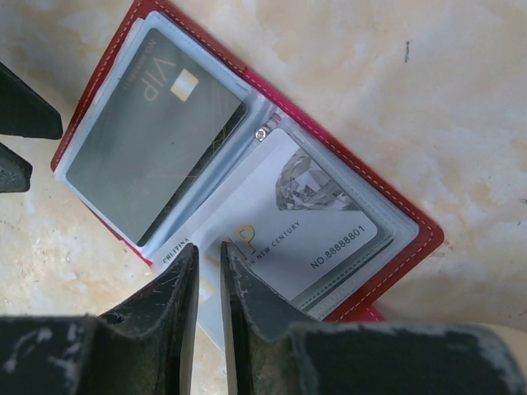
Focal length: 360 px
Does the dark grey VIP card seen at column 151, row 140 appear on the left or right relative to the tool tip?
That's left.
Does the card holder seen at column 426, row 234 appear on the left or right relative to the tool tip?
That's right.
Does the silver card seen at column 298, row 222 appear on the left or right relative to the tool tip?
That's right.
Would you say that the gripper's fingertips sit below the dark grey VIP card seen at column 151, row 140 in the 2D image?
Yes.
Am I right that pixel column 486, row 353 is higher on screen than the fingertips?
No.
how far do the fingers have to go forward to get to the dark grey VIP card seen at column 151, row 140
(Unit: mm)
Approximately 41 millimeters.
